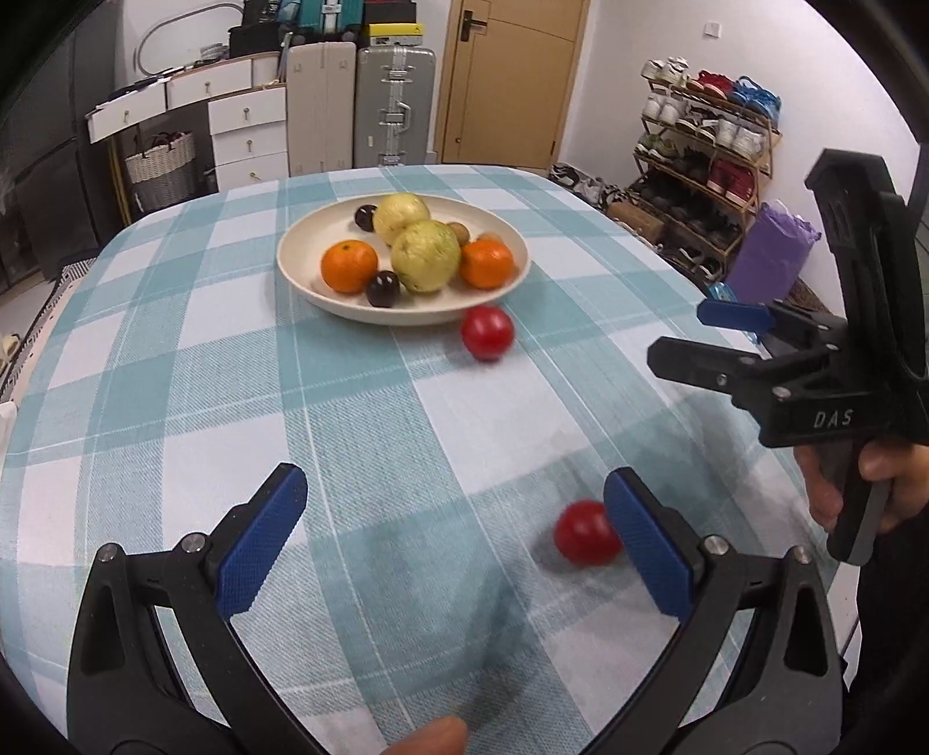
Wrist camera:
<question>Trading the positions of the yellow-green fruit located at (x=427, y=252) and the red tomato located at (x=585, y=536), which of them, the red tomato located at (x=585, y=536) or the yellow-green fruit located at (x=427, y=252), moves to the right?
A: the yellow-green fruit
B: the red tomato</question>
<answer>A: the yellow-green fruit</answer>
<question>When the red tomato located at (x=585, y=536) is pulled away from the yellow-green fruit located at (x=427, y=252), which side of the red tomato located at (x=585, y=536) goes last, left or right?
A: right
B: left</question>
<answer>B: left</answer>
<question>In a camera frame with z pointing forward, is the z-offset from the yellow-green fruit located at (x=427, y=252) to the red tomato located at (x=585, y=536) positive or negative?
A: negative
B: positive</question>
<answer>A: negative</answer>
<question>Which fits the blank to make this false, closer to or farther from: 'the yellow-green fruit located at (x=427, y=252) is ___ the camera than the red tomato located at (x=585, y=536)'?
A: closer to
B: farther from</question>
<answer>A: closer to</answer>
